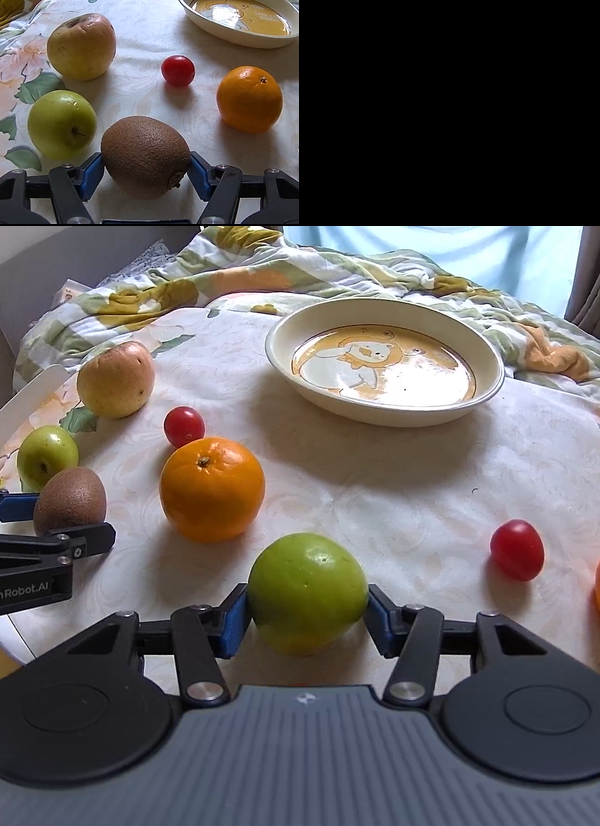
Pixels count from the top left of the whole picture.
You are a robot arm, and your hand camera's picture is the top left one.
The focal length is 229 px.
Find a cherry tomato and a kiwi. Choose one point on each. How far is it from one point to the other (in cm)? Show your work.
Cherry tomato: at (178, 70), depth ≈ 20.5 cm
Kiwi: at (146, 154), depth ≈ 11.8 cm
Gap in the image plane ≈ 6.4 cm
Depth gap = 20.5 - 11.8 = 8.7 cm
Distance = sqrt(gap in the image plane^2 + depth gap^2) = sqrt(6.4^2 + 8.7^2) = 10.8 cm
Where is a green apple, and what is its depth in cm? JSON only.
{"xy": [62, 124], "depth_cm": 14.8}
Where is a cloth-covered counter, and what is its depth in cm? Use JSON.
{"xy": [146, 23], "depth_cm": 30.0}
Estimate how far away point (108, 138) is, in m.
0.13
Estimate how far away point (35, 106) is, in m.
0.15
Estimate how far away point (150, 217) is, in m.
0.14
